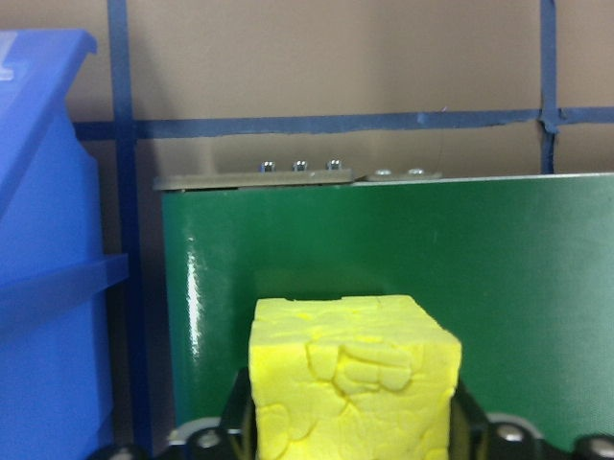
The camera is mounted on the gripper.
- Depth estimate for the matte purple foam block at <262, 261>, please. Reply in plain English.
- This photo doesn't show any matte purple foam block.
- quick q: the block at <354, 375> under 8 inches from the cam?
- Yes.
